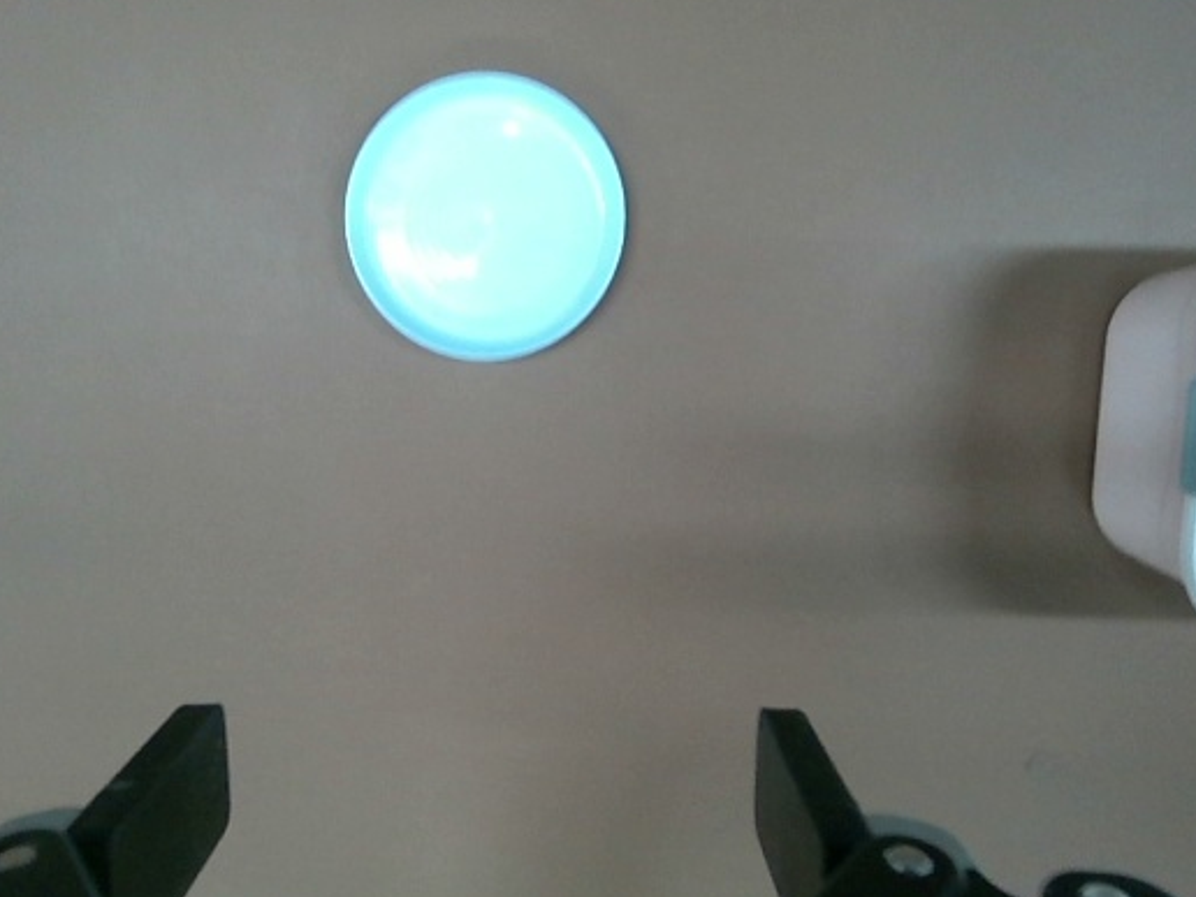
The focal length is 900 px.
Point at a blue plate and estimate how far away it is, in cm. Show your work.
Location: (485, 212)
Edges: (485, 73), (485, 360)
Size in the image = 360 - 73 = 287 px
Actual size ≈ 18.8 cm
Distance = focal length × actual size / size in the image = 900 × 18.8 / 287 = 59.0 cm
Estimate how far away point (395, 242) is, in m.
0.605
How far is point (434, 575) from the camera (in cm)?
63.6
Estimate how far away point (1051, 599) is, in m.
0.632
